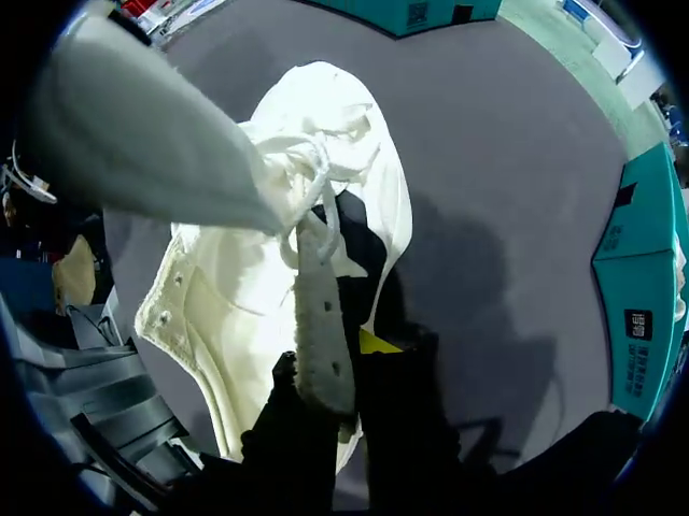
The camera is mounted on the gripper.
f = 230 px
range to the point at x=415, y=302	188 mm
the point at x=382, y=134 distance from viewpoint	190 mm
the point at x=387, y=115 observed depth	208 mm
viewer distance to the point at x=396, y=196	183 mm
